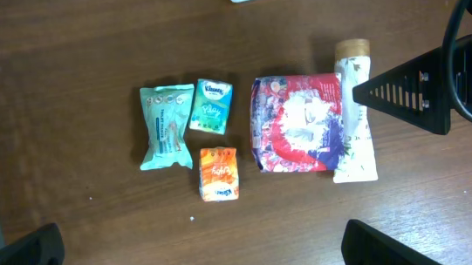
**Question:** What forward distance along the tool axis separates the fingertips from the orange packet @ (218, 161) (cm)?
**Answer:** 27.9 cm.

**Question:** Compute the lateral displacement of the pale green packet @ (166, 100) from the center of the fingertips. (in cm)
**Answer:** Left 5.5 cm.

**Question:** Is the robot's tool lined up with the teal box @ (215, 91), allowing 2.7 cm of error?
**Answer:** No.

**Question:** How much farther forward along the gripper's pointing direction is the teal box than the fingertips (cm)?
**Answer:** 33.2 cm.

**Question:** Would the hand remain short of the pale green packet @ (166, 100) following a 19 cm forward move along its axis?
**Answer:** Yes.

**Question:** Looking at this frame, should the TCP go left to align with the orange packet @ (218, 161)?
**Answer:** No.

